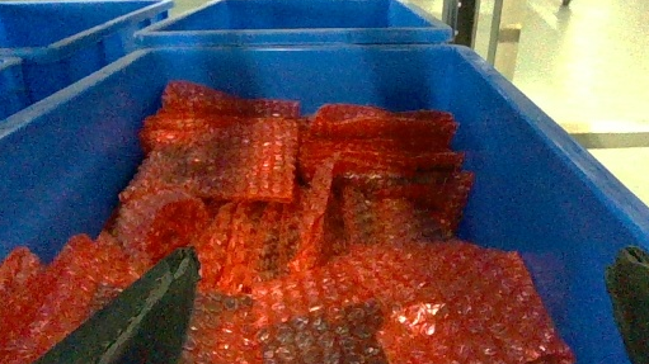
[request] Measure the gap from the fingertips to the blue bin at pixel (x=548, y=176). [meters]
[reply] 0.211 meters
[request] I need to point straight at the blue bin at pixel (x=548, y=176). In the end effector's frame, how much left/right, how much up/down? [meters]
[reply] right: 0.098 meters, down: 0.089 meters
